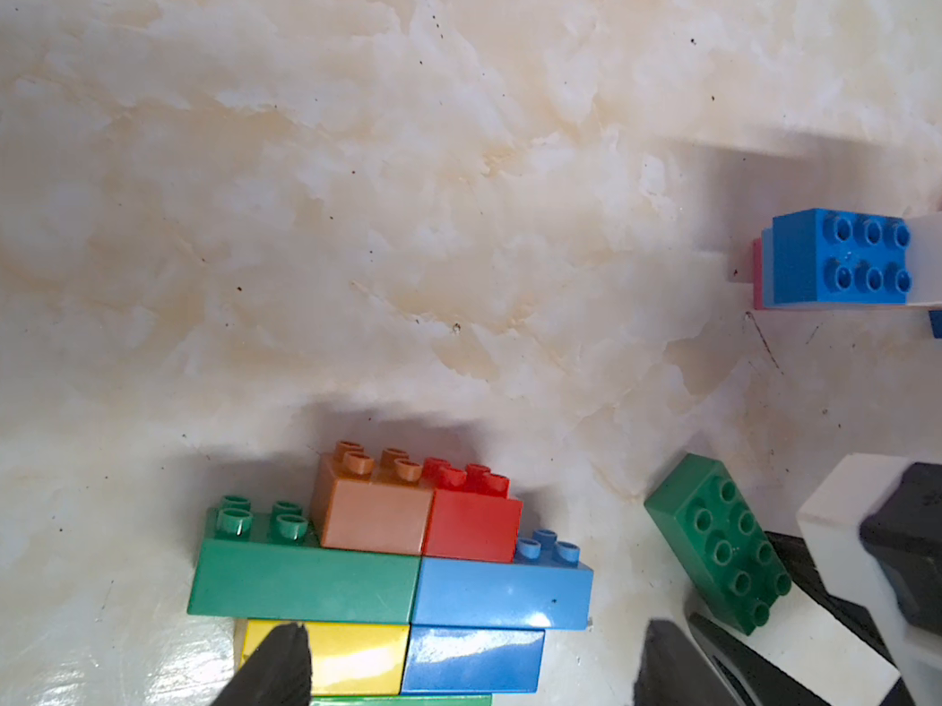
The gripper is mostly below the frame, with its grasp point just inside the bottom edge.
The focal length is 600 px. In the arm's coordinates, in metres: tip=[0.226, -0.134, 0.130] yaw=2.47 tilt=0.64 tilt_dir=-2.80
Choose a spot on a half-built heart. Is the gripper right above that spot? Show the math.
Half-built heart: pixel (439, 597)
Spot straight below the gripper: (357, 528)
Gap right in the picture: about 0.025 m
Gap up in the picture: about -0.021 m
Picture right, in the arm's axes = (cos(yaw), sin(yaw)) = (cos(2.47), sin(2.47)) = (-0.783, 0.622)
Picture up, in the arm's axes = (-sin(yaw), cos(yaw)) = (-0.622, -0.783)
Move = gap right * picture right + gap up * picture up = 0.025 * (-0.783, 0.622) + (-0.021) * (-0.622, -0.783) = (-0.007, 0.032) m
Goal = tip + move = (0.226, -0.134) + (-0.007, 0.032) = (0.219, -0.102) m
Length of the move = sqrt((-0.007)^2 + 0.032^2) = 0.033 m
Lined up (within 0.02 m)? 0.033 >= 0.02, so no
